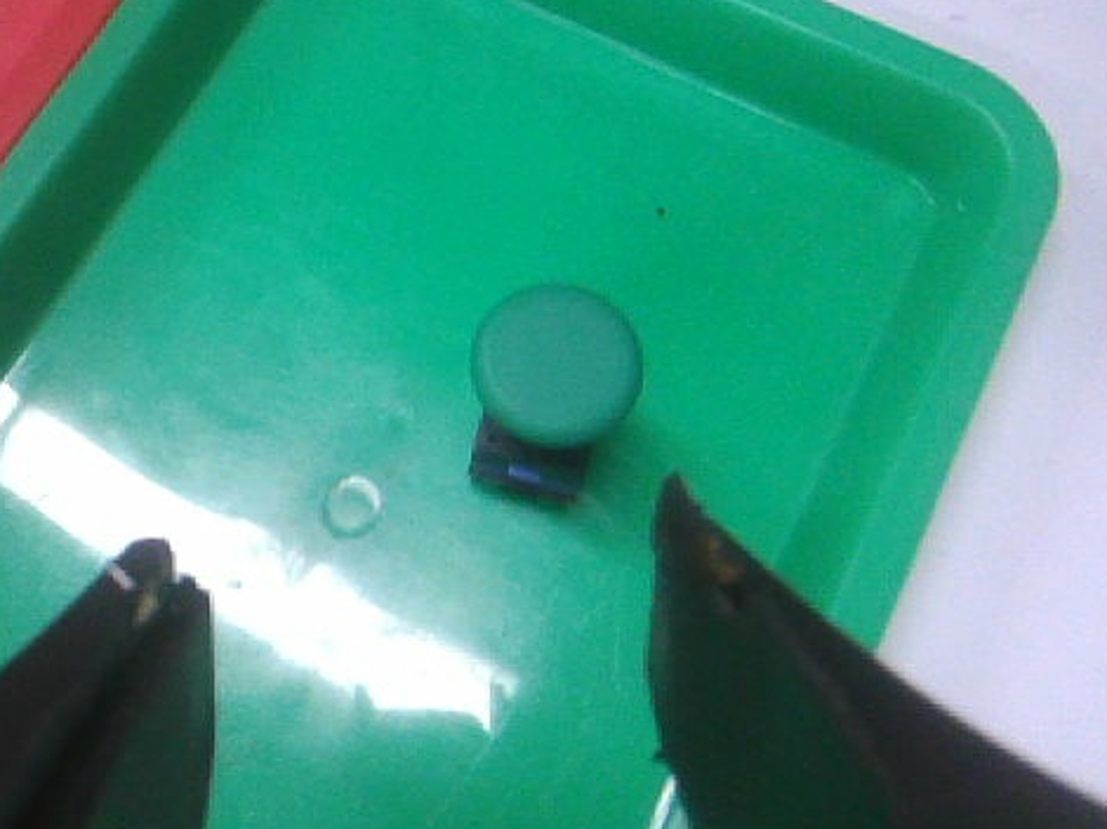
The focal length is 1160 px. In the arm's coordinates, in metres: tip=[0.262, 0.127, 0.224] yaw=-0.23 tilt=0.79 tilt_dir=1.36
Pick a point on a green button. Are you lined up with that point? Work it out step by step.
Green button: at (557, 361)
Going straight down, the gripper lands at: (448, 744)
Error right in the picture ≈ 0.027 m
Error up in the picture ≈ 0.073 m
Picture right, in the arm's axes = (cos(yaw), sin(yaw)) = (cos(-0.23), sin(-0.23)) = (0.974, -0.228)
Picture up, in the arm's axes = (-sin(yaw), cos(yaw)) = (0.228, 0.974)
Move = error right × picture right + error up × picture up = 0.027 × (0.974, -0.228) + 0.073 × (0.228, 0.974) = (0.043, 0.065) m
Goal = tip + move = (0.262, 0.127) + (0.043, 0.065) = (0.305, 0.192) m
Length of the move = √(0.043² + 0.065²) = 0.078 m
Lined up (within 0.02 m)? 0.078 ≥ 0.02, so no
